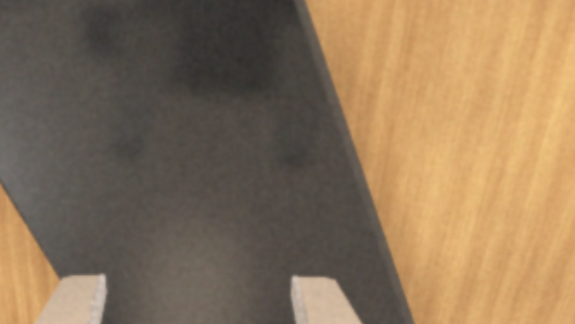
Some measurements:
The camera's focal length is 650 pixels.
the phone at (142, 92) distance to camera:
0.12 meters
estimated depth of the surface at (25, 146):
0.13 meters
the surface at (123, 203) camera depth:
0.14 meters
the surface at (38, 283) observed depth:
0.16 meters
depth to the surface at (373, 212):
0.14 meters
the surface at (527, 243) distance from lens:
0.16 meters
